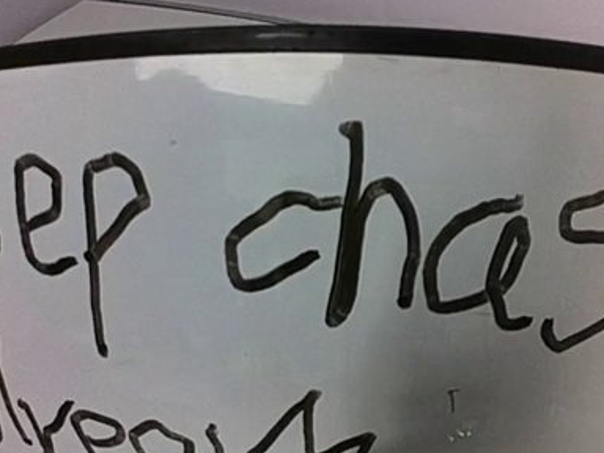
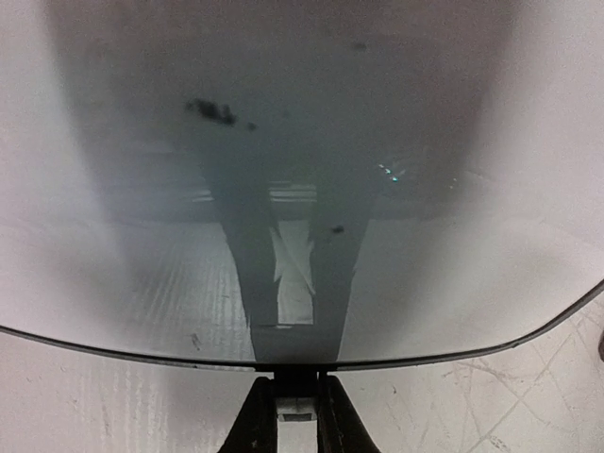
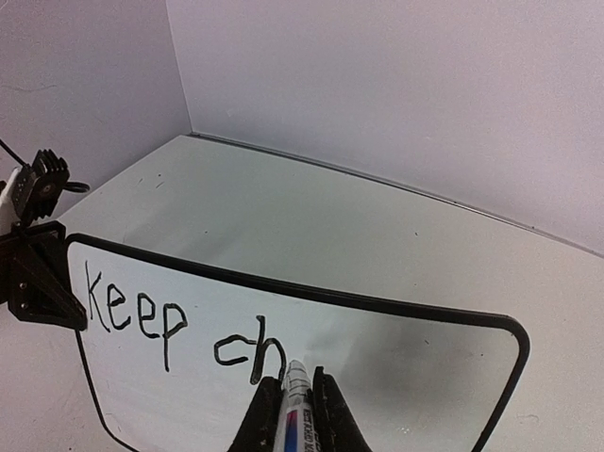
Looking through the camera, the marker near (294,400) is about 0.08 meters away.
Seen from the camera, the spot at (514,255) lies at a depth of 0.41 meters.
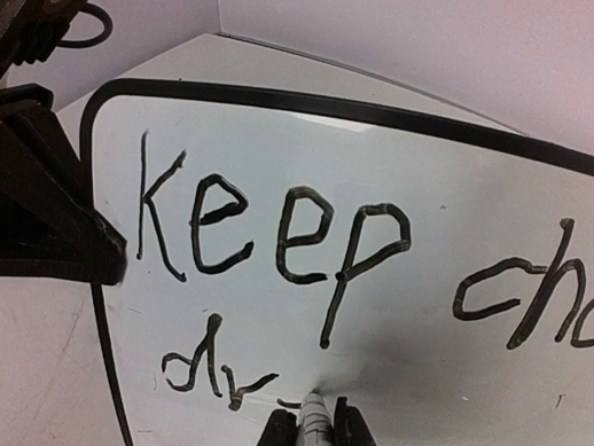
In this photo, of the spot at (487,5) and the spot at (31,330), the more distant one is the spot at (487,5).
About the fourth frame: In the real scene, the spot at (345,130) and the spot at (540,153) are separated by 0.05 meters, point to point.
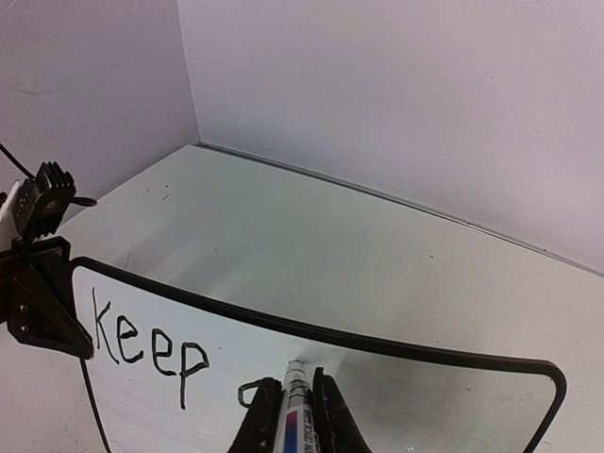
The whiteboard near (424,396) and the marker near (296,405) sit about 0.08 meters from each other.
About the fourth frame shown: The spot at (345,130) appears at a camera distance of 0.10 meters.
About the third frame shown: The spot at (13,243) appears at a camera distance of 0.19 meters.
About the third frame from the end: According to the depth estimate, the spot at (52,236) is 0.23 meters from the camera.
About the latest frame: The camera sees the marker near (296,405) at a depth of 0.08 meters.
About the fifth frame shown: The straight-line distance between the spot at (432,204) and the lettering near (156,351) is 0.52 meters.
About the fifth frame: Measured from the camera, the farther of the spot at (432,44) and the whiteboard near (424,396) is the spot at (432,44).
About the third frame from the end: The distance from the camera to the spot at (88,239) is 0.19 meters.
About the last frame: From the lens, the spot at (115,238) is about 0.52 meters away.
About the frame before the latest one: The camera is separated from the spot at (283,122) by 0.11 meters.
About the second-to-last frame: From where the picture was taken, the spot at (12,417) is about 0.22 meters away.
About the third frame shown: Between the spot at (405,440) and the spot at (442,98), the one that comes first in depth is the spot at (405,440).
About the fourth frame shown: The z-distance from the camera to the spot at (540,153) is 0.09 meters.
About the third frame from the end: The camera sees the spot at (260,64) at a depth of 0.60 meters.
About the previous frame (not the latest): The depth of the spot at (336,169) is 0.11 meters.
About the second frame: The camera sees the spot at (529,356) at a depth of 0.13 meters.
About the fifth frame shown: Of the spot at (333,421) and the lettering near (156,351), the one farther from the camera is the lettering near (156,351).
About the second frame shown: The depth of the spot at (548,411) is 0.12 meters.
